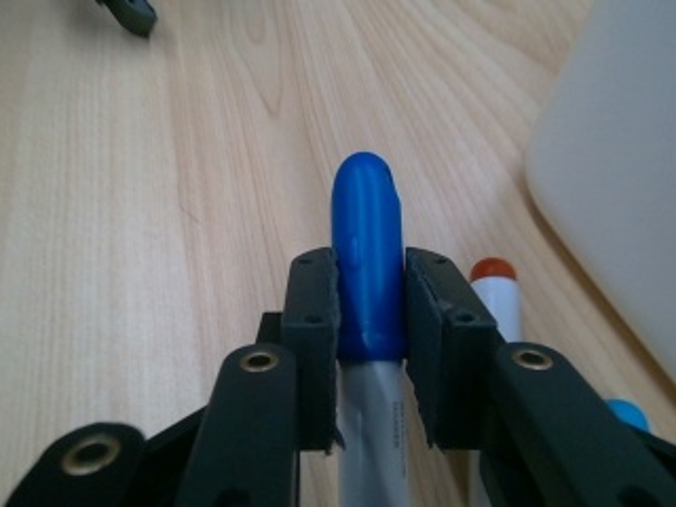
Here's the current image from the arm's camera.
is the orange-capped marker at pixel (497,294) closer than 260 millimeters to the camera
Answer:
Yes
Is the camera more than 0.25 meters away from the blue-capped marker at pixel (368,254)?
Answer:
No
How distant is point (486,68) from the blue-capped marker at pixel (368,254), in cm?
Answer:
14.8 centimeters
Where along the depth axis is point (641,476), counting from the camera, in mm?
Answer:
50 millimeters
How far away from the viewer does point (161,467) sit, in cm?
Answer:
6.2 centimeters
